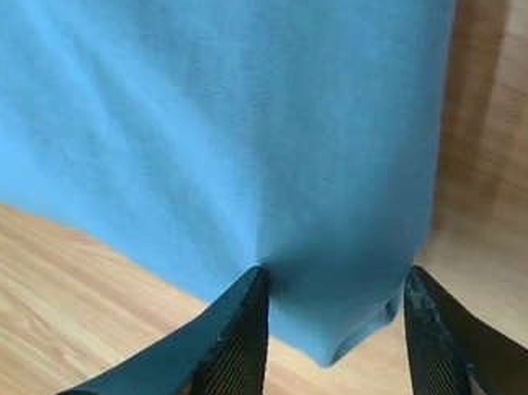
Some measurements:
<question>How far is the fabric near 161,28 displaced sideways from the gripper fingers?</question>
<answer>left 4.3 centimetres</answer>
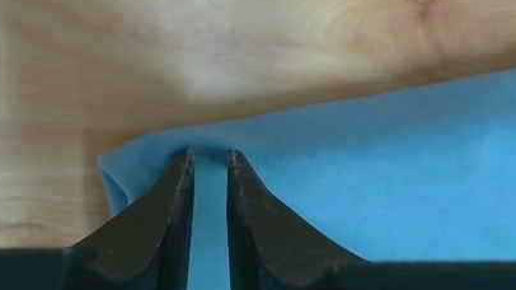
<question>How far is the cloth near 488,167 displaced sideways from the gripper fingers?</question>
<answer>right 11.1 centimetres</answer>
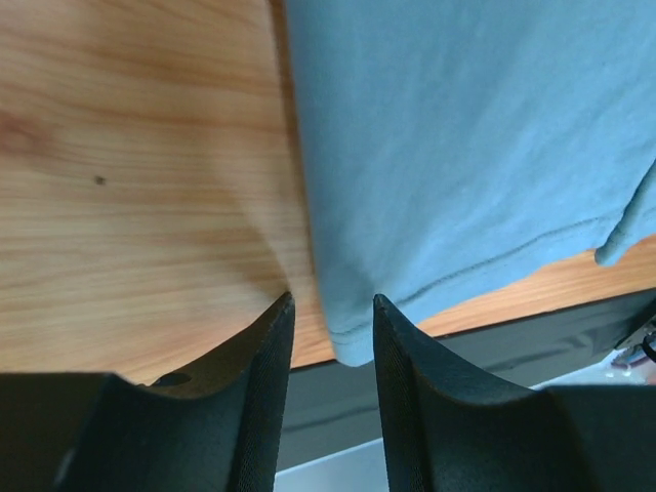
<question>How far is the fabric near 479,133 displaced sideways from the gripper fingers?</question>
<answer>right 4.7 centimetres</answer>
